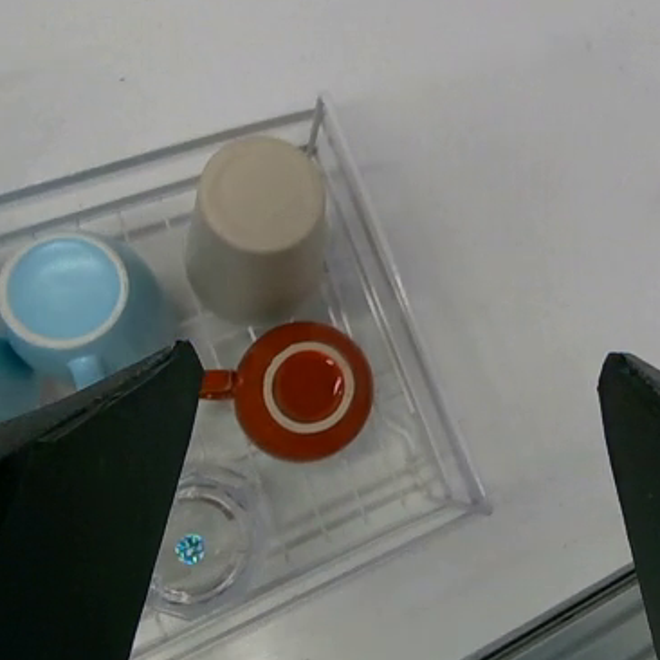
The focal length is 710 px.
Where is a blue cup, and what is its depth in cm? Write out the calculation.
Location: (64, 293)
Opposite edges: (9, 341), (149, 270)
Apparent span = sqrt((149 - 9)^2 + (341 - 270)^2) = 157 px
True span: about 7.8 cm
Distance from the camera = focal length * true span / apparent span = 710 * 7.8 / 157 = 35.3 cm
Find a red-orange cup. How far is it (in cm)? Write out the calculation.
Location: (303, 390)
Opposite edges: (244, 430), (363, 352)
Apparent span = sqrt((363 - 244)^2 + (430 - 352)^2) = 142 px
True span: about 8.0 cm
Distance from the camera = focal length * true span / apparent span = 710 * 8.0 / 142 = 40.0 cm
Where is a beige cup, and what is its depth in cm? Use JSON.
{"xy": [256, 222], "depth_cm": 33.8}
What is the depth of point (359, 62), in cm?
56.8
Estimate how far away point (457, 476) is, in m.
0.508
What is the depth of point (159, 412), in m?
0.128
